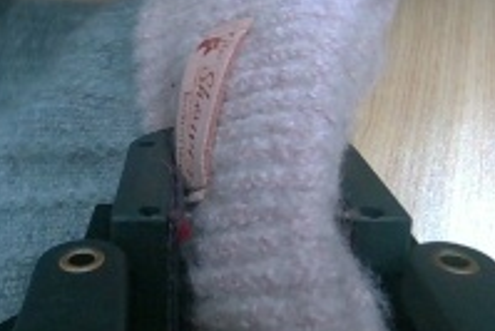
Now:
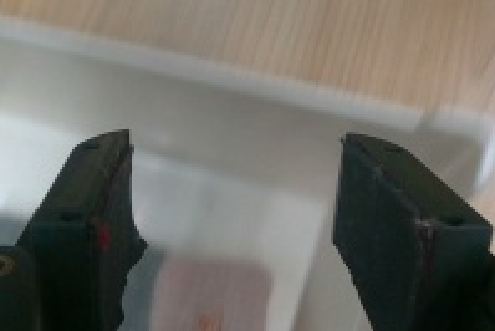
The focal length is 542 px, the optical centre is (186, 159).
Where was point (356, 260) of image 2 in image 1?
on the gripper
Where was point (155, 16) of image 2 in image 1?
out of view
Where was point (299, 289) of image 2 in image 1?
out of view
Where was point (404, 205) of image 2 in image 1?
on the gripper
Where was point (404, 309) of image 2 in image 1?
on the gripper
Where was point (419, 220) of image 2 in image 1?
on the gripper
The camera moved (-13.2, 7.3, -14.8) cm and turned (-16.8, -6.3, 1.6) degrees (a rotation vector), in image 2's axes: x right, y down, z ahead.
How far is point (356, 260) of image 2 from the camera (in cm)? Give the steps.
Same point in image 1: it moves with the camera, so can't triangulate
Estimated depth ~ 9.6 cm
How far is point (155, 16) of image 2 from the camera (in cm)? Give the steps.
Same point in image 1: out of view, so can't triangulate
Estimated depth ~ 31.3 cm
